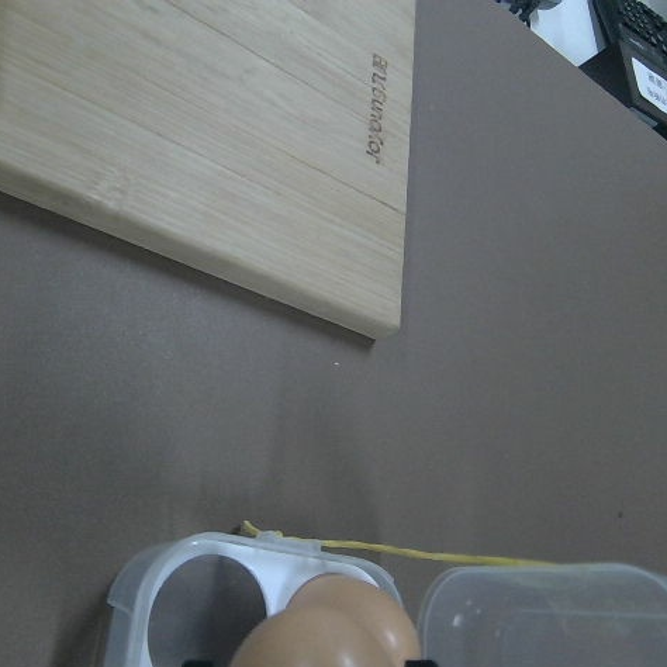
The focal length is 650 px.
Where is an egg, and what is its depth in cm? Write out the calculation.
Position in the image: (358, 598)
Endpoints: (309, 583), (419, 650)
Size in the image = √((419 − 309)² + (650 − 583)²) = 129 px
Actual size ≈ 4.0 cm
Depth = focal length × actual size / size in the image = 650 × 4.0 / 129 = 20.2 cm
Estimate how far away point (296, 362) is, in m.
0.29
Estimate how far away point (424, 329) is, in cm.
33.7
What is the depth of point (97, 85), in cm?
25.3
